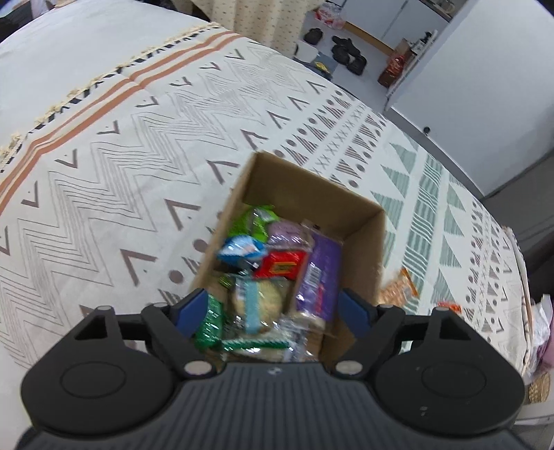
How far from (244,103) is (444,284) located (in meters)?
0.471

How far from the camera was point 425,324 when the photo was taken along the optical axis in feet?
0.263

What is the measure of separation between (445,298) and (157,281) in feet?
1.447

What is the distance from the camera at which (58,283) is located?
8.35 inches

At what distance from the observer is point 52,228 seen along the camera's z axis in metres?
0.230

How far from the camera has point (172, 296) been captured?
250 millimetres

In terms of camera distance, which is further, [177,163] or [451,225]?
[451,225]

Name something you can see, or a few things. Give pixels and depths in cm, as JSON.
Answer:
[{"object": "open cardboard box", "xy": [305, 186], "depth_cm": 26.3}]

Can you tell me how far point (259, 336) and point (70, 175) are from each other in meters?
0.316

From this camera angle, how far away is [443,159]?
4.255 feet

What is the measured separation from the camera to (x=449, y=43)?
800 mm

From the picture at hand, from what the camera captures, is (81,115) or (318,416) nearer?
(318,416)

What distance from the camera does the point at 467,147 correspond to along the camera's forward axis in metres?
1.168

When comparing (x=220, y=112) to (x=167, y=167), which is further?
(x=220, y=112)

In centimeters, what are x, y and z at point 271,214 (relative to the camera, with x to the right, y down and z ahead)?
(-0.3, -1.9, 29.4)

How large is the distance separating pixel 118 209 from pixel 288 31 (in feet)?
2.497

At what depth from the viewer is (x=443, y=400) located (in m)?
0.040

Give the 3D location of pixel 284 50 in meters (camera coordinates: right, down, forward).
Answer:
(0.035, -0.603, 0.713)
